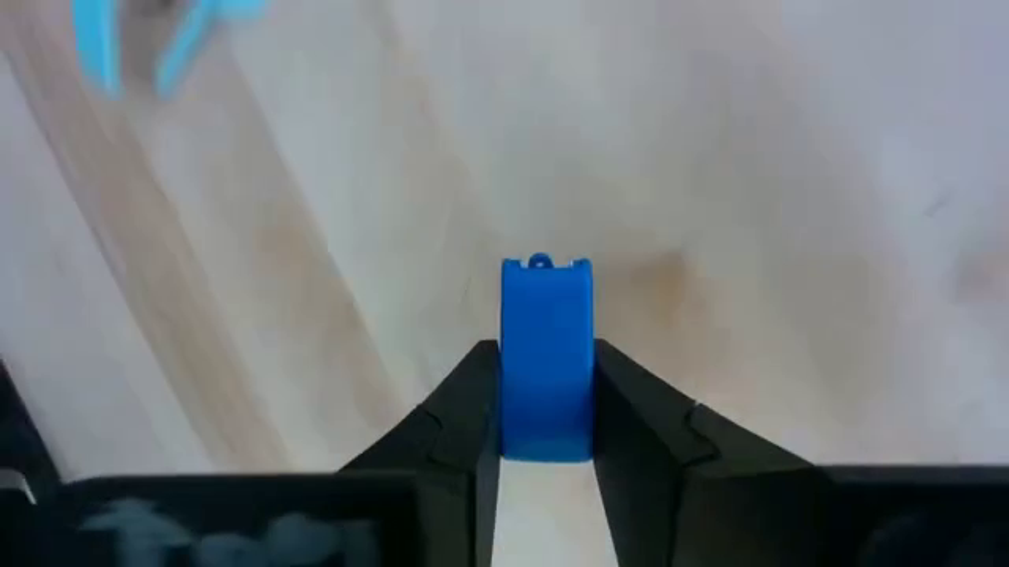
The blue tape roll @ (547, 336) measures 1.7 cm across.
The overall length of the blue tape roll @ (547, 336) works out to 3.8 cm.
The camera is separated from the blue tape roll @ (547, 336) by 9.5 cm.
